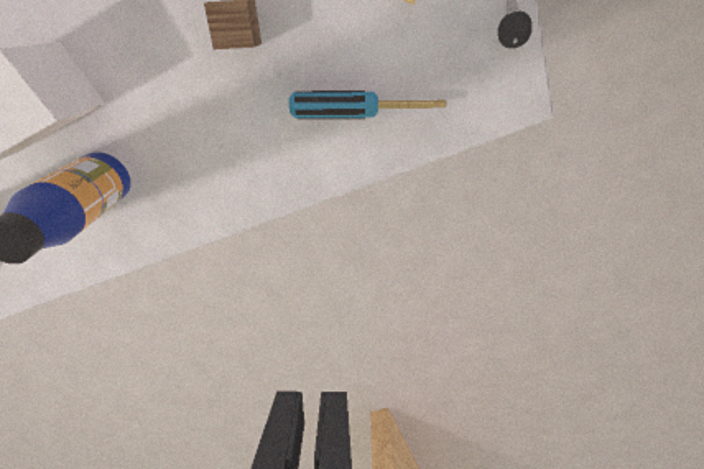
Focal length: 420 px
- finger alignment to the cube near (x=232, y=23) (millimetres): left 77; up 63
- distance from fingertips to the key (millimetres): 318
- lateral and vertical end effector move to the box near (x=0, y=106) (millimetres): left 225; up 17
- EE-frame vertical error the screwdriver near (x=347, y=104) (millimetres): up 10
